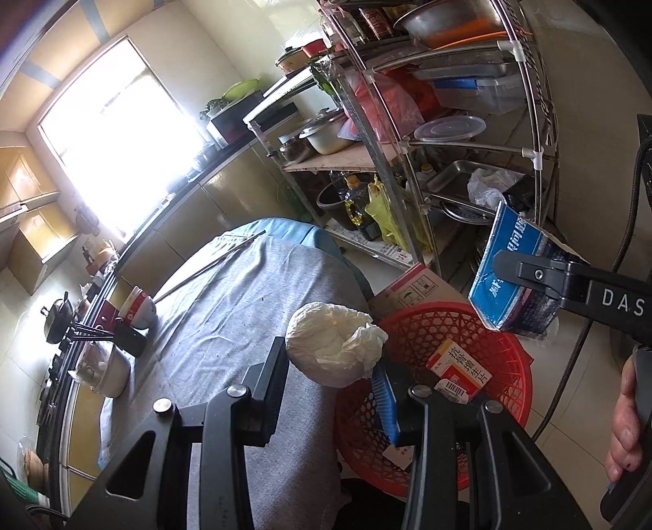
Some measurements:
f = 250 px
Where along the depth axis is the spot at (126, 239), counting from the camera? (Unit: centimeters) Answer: Roughly 167.9 centimeters from the viewpoint.
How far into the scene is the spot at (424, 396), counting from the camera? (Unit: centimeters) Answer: Roughly 7.4 centimeters from the viewpoint.
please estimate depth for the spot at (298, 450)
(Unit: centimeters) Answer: It's roughly 21.3 centimeters from the lens.
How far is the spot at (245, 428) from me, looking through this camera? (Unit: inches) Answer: Roughly 2.6 inches.
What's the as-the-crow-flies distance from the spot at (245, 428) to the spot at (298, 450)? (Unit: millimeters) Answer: They're about 196 millimeters apart.
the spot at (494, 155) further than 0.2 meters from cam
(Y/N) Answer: Y.
